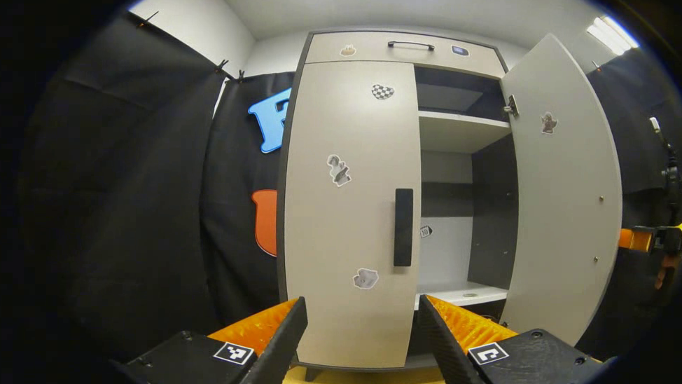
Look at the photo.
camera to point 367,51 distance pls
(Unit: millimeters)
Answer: I'd estimate 427 millimeters.
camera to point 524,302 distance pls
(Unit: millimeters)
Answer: I'd estimate 274 millimeters.
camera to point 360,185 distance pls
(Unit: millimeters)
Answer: I'd estimate 386 millimeters.
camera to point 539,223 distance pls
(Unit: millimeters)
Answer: I'd estimate 282 millimeters.
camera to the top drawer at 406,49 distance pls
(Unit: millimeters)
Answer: I'd estimate 417 millimeters.
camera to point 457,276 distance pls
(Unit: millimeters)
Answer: I'd estimate 596 millimeters.
